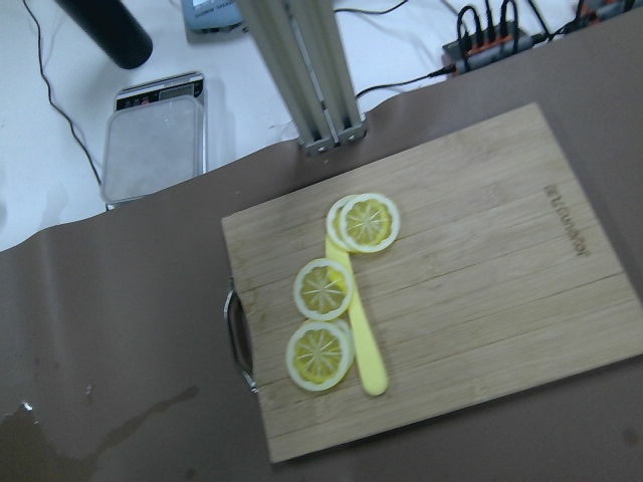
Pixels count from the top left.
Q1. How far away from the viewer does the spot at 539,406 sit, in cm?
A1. about 38.2 cm

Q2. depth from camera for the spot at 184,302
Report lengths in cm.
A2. about 48.2 cm

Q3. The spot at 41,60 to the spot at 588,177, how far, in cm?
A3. about 85.4 cm

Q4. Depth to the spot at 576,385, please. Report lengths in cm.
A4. about 38.1 cm

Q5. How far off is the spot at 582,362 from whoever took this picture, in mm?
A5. about 372 mm

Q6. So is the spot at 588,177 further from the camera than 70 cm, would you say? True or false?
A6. false

